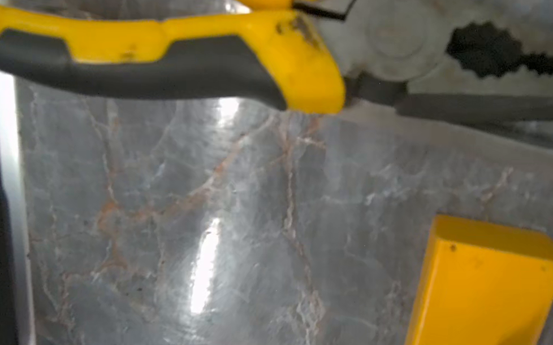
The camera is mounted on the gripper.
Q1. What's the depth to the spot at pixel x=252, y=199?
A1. approx. 11.9 cm

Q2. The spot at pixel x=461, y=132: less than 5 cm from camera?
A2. no

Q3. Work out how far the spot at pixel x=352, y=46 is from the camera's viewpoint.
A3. approx. 7.6 cm

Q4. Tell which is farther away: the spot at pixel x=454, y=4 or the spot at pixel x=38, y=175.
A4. the spot at pixel x=38, y=175

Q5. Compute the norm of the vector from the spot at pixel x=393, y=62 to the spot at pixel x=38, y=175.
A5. approx. 13.2 cm

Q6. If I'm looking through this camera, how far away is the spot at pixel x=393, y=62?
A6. approx. 7.4 cm

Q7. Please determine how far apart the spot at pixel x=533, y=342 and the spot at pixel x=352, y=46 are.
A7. approx. 8.2 cm

